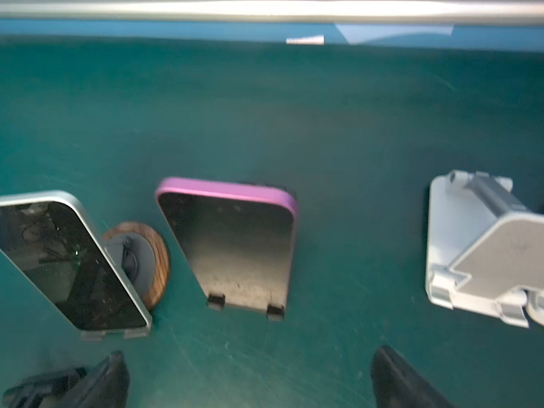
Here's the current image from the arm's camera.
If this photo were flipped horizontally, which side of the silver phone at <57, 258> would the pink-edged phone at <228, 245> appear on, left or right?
Left
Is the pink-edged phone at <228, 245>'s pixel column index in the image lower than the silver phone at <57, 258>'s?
No
